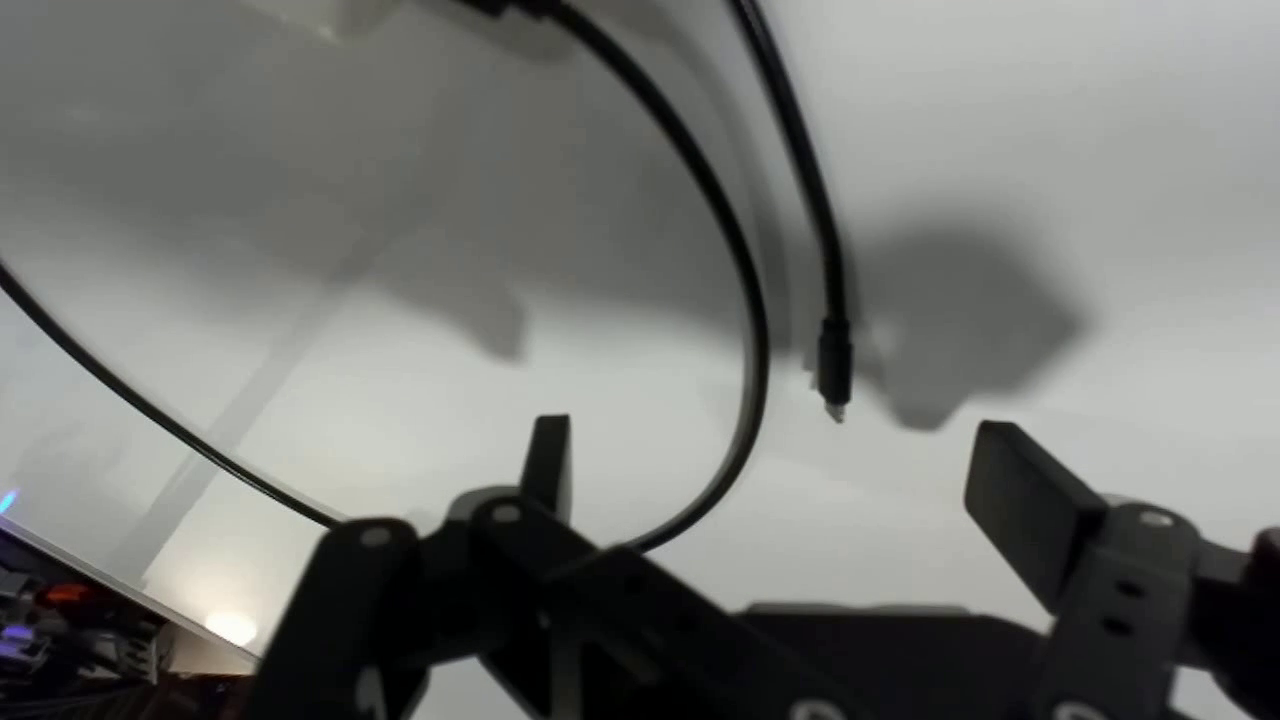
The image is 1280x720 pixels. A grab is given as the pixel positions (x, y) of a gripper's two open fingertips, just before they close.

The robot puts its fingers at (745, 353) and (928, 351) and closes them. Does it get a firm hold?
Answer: Yes

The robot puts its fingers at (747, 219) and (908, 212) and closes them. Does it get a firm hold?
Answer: No

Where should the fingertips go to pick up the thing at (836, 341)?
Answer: [[765, 342], [904, 339]]

